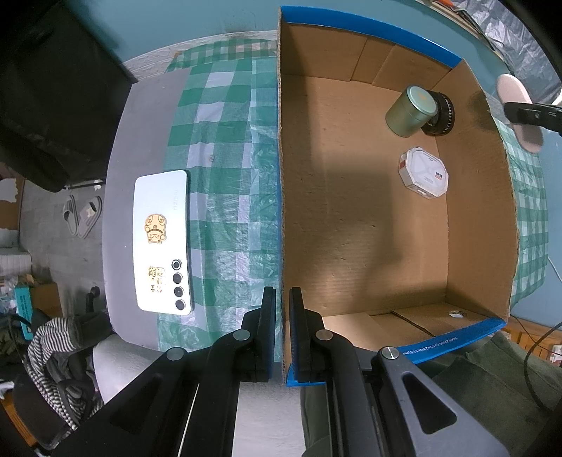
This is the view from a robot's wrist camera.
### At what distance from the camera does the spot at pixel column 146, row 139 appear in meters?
0.218 m

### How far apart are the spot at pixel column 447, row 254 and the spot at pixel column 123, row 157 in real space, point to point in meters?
0.441 m

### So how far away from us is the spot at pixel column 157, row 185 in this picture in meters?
0.211 m

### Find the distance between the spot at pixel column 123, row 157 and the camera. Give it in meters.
0.216 m

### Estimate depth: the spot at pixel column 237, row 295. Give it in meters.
0.213 m

